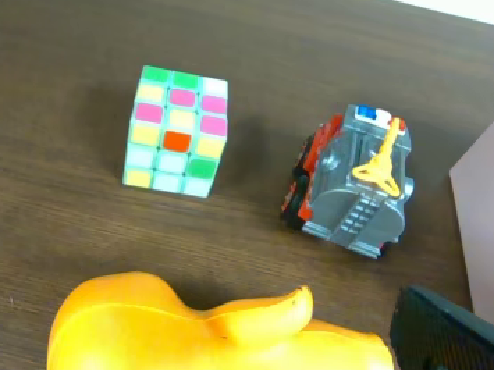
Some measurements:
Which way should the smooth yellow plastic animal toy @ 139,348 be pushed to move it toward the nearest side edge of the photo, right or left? left
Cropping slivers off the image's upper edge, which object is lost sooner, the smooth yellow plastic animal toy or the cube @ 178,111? the cube
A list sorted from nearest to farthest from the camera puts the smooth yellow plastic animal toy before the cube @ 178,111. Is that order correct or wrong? correct
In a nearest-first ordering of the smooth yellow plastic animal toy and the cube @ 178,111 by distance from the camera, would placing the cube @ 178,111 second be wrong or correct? correct
